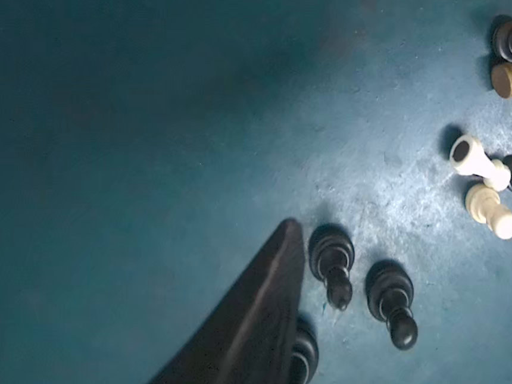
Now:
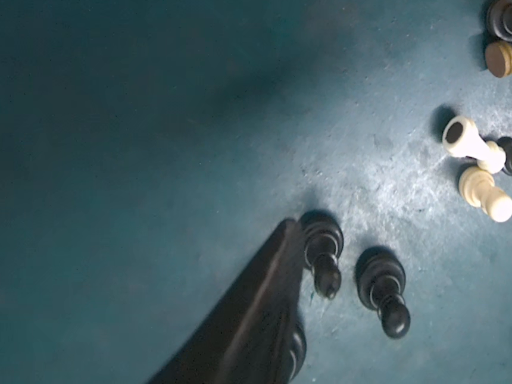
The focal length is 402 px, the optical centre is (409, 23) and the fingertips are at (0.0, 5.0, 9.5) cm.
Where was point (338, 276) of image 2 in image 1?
[349, 288]
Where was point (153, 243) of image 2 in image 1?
[176, 253]
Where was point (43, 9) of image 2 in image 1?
[80, 33]
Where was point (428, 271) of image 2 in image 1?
[436, 284]
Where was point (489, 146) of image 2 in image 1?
[495, 164]
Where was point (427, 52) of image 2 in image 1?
[436, 73]
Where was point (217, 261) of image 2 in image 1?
[234, 270]
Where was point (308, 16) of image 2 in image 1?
[322, 40]
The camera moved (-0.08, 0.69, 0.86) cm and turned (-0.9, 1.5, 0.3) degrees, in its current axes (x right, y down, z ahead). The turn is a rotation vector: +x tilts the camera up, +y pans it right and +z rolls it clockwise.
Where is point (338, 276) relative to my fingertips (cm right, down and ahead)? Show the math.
Same point in image 1: (349, 288)
Lens distortion: small
With the camera's turn undone = (349, 288) rotated by (0.9, -1.5, -0.3) degrees = (340, 280)
Shift in y = 280 - 276 = 4 px, too small to triangulate
Estimated depth ≈ 13.9 cm
Right of the camera ≈ -2.5 cm
Down from the camera ≈ 8.2 cm
Offset = (right, down, depth) - fingertips = (-2.5, 8.2, 13.9) - (0.0, 5.0, 9.5) = (-2.5, 3.2, 4.4) cm
Would the fingertips close on that exact spot? no
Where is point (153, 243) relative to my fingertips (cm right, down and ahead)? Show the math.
Same point in image 1: (176, 253)
Lens distortion: small
With the camera's turn undone = (176, 253) rotated by (0.9, -1.5, -0.3) degrees = (165, 249)
Shift in x = 165 - 153 = 12 px
Pixels from centre = 165 - 409 = -244 px
Depth = (focal length * move right - pixels from centre * move ahead) / shift = (402 * (-0.08) - (-244) * 0.86) / 12 = (-32.16 - (-209.84)) / 12 = 177.68 / 12 = 14.8 cm
Right of the camera ≈ -9.4 cm
Down from the camera ≈ 7.7 cm
Offset = (right, down, depth) - fingertips = (-9.4, 7.7, 14.8) - (0.0, 5.0, 9.5) = (-9.4, 2.7, 5.3) cm
Would the fingertips close on that exact spot? no
